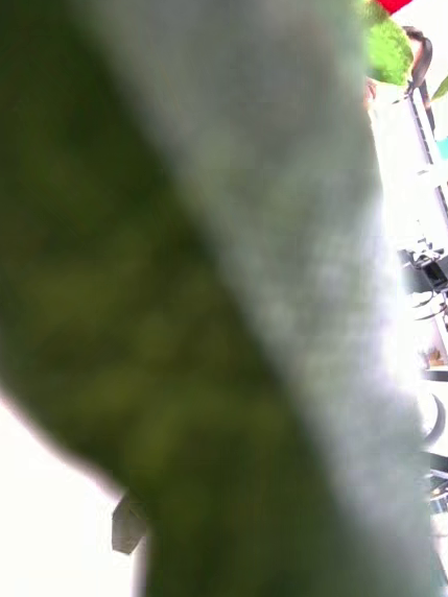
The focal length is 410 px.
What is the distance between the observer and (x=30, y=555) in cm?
33.4

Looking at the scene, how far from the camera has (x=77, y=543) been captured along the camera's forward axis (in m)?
0.378

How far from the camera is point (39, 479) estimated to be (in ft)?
1.190

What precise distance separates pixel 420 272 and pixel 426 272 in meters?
0.013

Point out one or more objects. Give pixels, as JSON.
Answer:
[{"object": "blurred green leaf", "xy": [204, 313]}]

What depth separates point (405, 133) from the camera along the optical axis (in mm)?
4615

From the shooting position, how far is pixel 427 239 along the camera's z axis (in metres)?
4.911

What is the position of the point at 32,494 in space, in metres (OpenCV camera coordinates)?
(-0.169, 0.174, 0.353)

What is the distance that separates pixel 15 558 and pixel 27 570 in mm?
16

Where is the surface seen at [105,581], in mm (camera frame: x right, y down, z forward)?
(-116, 280, 392)

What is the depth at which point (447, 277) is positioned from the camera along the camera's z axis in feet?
2.905

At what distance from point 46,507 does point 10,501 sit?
0.038m

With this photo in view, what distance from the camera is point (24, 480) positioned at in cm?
35.0

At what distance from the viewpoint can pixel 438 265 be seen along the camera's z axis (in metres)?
0.897
